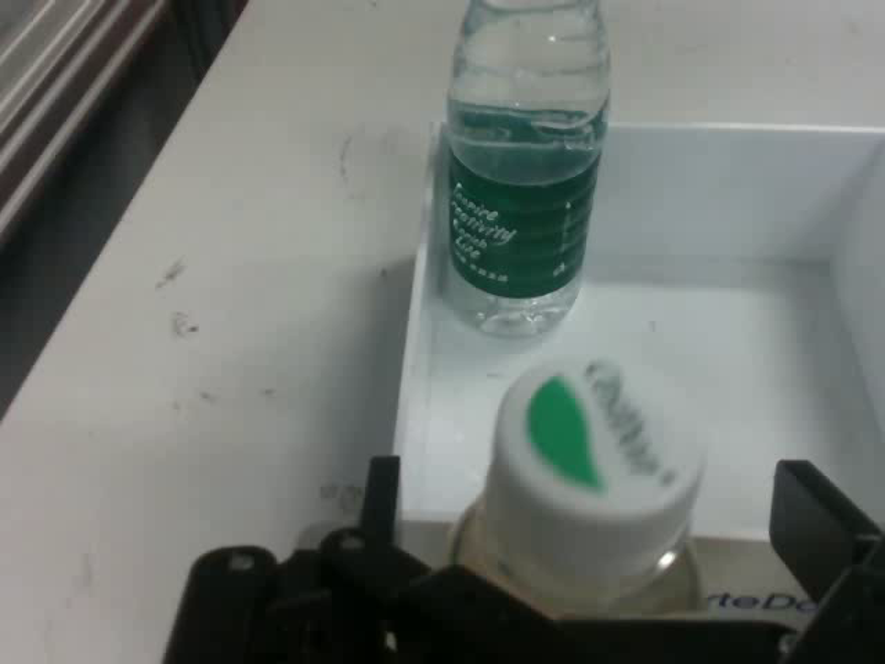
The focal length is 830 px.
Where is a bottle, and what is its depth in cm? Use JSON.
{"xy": [530, 72], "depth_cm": 28.9}
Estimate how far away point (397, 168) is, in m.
0.473
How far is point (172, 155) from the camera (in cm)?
48.2
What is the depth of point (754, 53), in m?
0.543
